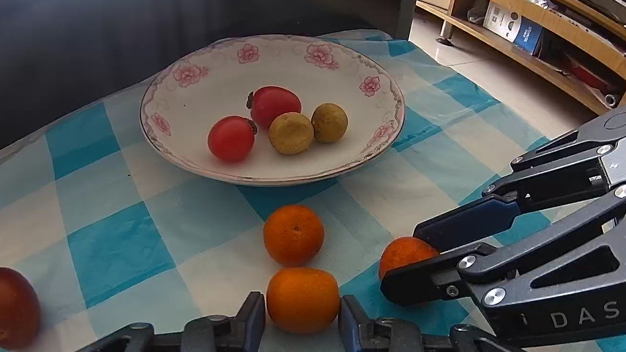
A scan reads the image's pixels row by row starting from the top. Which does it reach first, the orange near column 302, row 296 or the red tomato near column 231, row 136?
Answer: the red tomato
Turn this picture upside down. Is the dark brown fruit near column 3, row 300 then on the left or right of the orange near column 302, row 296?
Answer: right
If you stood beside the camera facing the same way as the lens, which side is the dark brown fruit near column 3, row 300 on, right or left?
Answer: left
